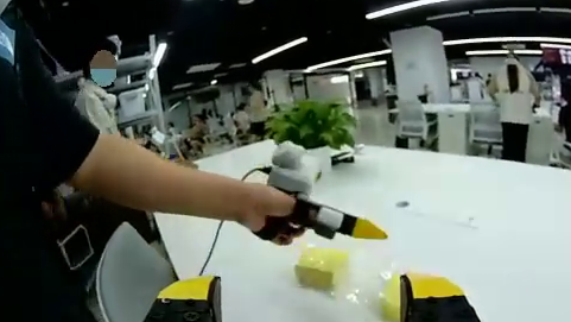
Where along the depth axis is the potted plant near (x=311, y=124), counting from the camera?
940 millimetres

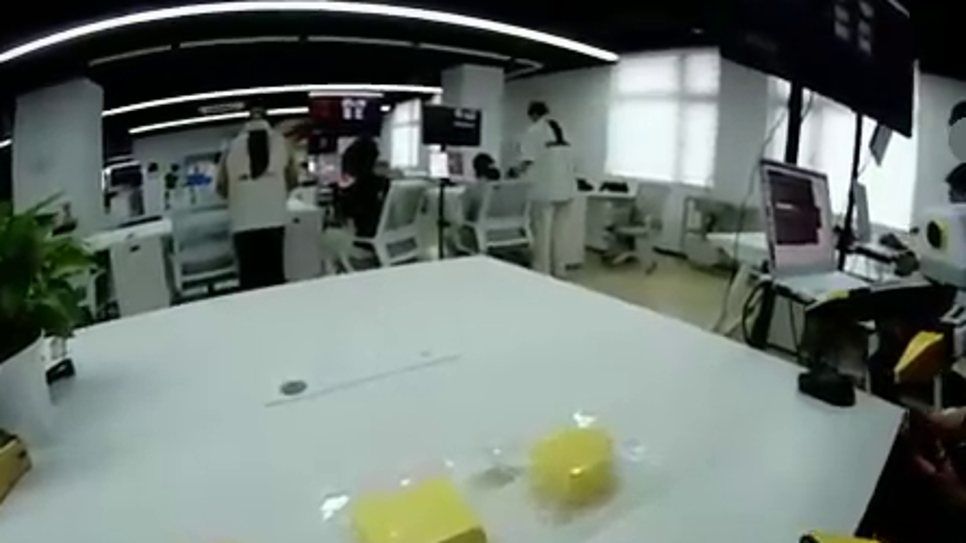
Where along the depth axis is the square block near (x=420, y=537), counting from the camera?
295 millimetres

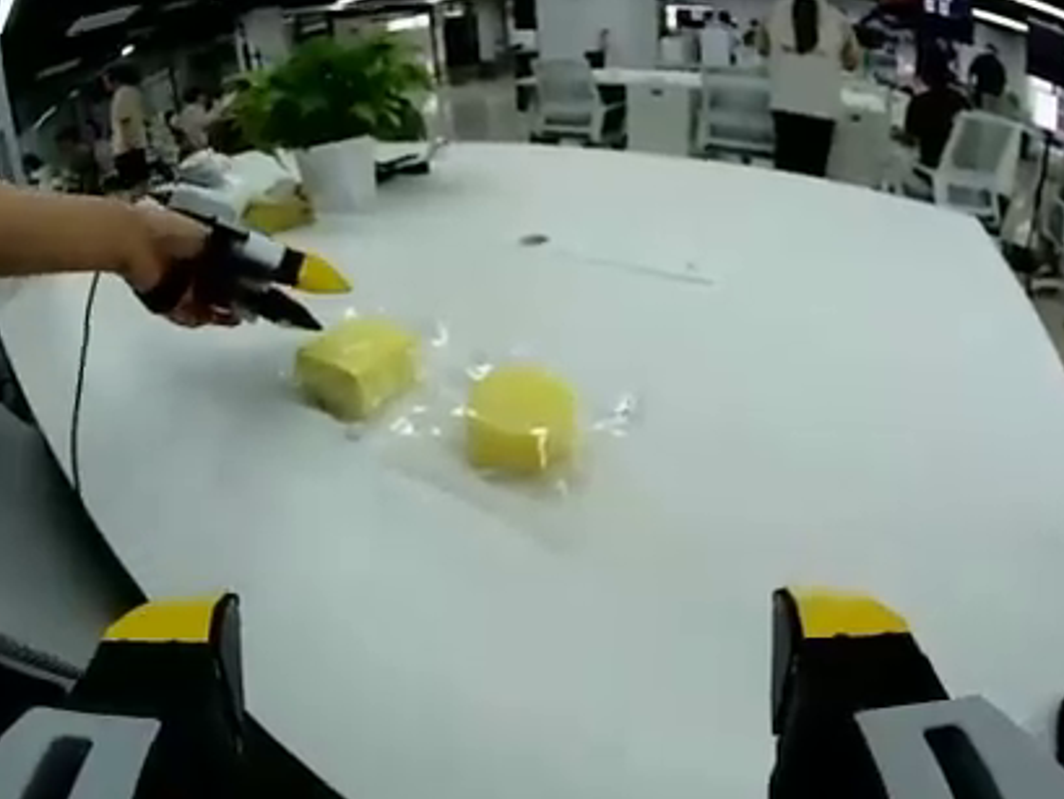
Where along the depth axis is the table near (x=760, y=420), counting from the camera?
375 millimetres

